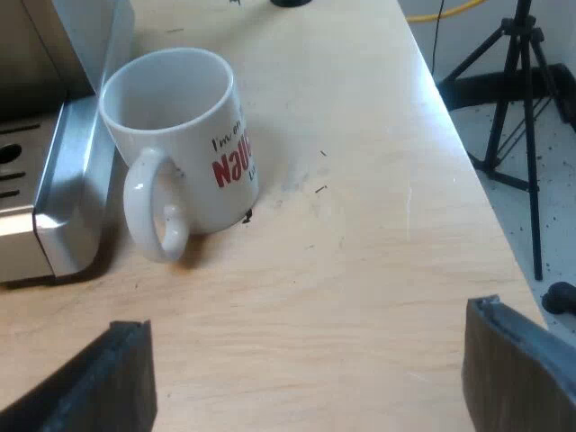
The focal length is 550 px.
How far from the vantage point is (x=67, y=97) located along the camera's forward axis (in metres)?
0.405

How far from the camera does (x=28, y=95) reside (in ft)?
1.341

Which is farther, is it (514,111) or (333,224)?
(514,111)

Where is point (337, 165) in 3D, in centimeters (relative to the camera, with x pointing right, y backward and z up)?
(3.1, -40.8, 4.5)

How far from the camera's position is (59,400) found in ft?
0.255

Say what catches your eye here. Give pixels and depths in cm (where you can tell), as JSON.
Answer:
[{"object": "mug", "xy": [194, 153], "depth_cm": 32.2}, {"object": "tripod", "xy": [517, 107]}]

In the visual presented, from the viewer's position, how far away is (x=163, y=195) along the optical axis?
0.333 metres

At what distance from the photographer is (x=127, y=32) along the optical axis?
0.501m

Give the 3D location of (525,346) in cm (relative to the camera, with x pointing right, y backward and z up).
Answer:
(3.6, -8.7, -1.9)

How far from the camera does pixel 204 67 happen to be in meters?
0.357

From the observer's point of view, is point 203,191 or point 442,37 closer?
point 203,191

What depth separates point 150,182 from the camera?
30.1cm

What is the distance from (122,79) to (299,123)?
0.146 meters

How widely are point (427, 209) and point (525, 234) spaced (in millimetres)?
1027

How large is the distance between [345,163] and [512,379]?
1.069ft

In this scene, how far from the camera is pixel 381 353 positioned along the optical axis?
30.8 cm

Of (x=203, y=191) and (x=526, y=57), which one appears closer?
(x=203, y=191)

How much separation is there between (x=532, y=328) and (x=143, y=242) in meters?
0.249
